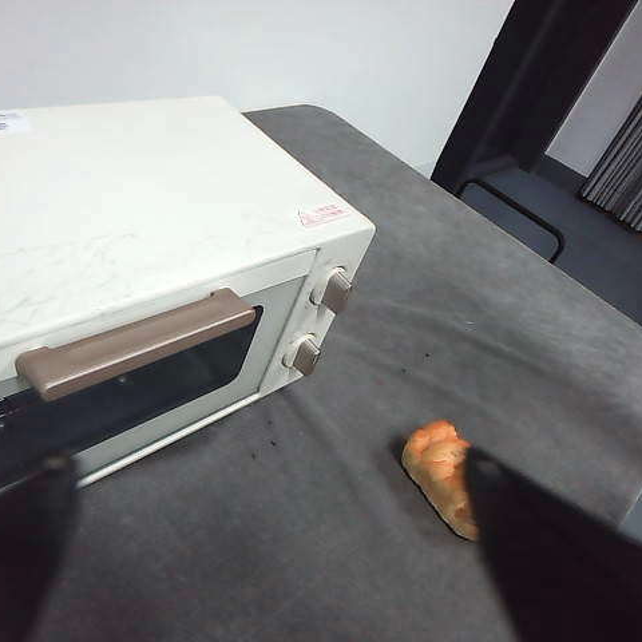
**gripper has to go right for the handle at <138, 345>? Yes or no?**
No.

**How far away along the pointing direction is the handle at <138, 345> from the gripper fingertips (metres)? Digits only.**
0.19

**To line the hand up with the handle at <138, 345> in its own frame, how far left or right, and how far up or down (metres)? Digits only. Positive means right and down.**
[-0.07, 0.05]

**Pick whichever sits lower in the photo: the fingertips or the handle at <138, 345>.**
The fingertips.

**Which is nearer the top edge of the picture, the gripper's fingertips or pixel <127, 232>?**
Pixel <127, 232>.

